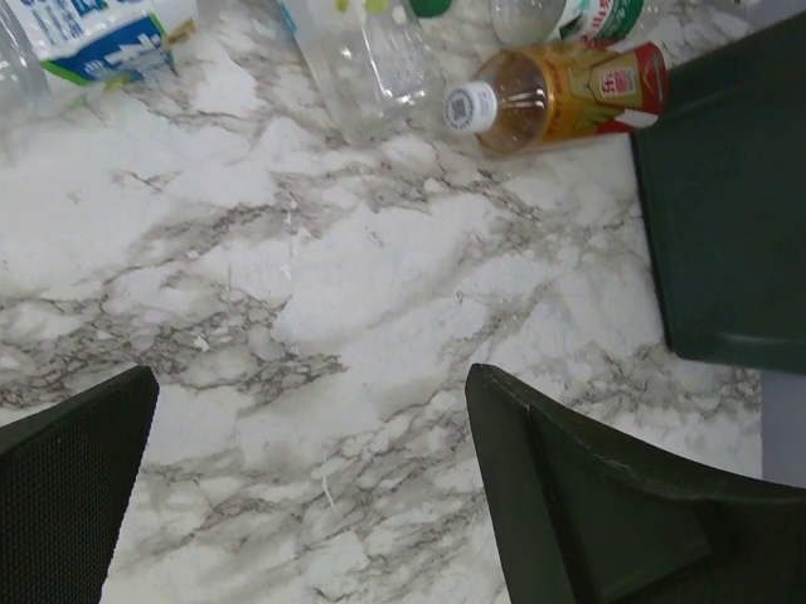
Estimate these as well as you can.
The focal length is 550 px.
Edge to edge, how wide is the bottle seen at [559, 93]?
In reality, the bottle seen at [559, 93] is 6.0 cm wide.
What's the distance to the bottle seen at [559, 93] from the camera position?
The camera sees the bottle seen at [559, 93] at a depth of 33.9 cm.
